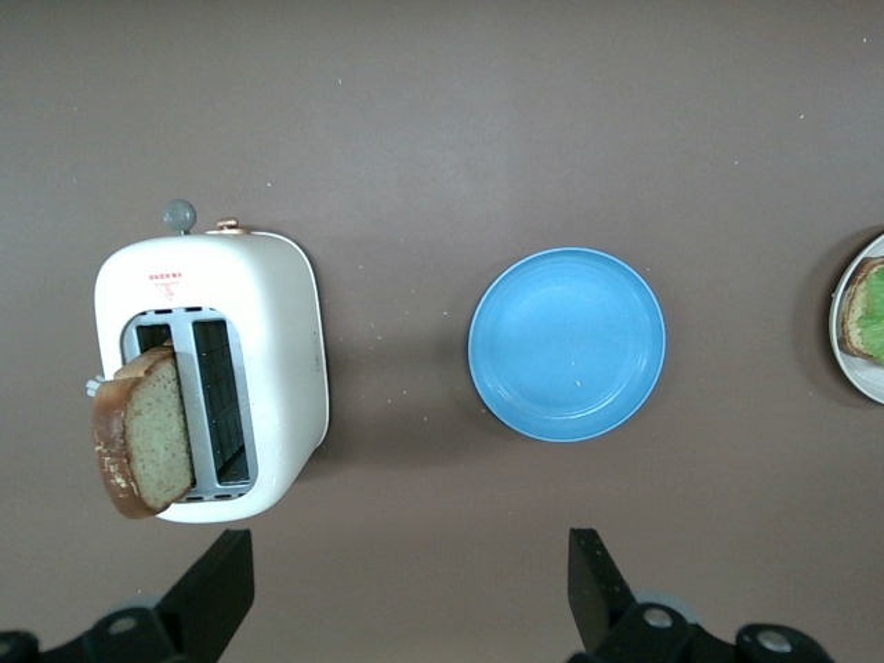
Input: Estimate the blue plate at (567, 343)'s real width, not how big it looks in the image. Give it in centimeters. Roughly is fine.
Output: Close to 20 cm.
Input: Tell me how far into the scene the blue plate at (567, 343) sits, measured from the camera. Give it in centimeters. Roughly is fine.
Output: 55 cm, roughly.
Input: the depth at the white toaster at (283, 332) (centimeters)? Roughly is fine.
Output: Depth: 42 cm.
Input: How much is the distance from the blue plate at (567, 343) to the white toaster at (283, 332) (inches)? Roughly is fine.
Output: The distance is about 11 in.
